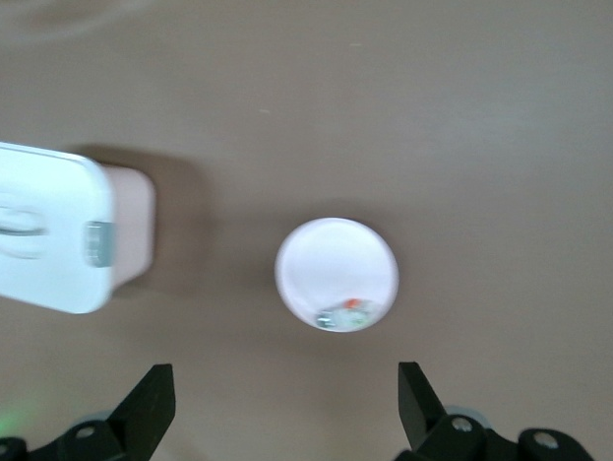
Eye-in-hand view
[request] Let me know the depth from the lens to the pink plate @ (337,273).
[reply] approximately 0.603 m
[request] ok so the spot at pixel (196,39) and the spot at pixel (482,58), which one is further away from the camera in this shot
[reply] the spot at pixel (196,39)
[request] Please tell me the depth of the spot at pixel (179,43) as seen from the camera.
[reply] approximately 0.619 m
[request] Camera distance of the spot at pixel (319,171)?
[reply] approximately 0.594 m
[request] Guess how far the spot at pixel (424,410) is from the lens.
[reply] approximately 0.114 m
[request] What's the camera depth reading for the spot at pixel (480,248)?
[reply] approximately 0.549 m
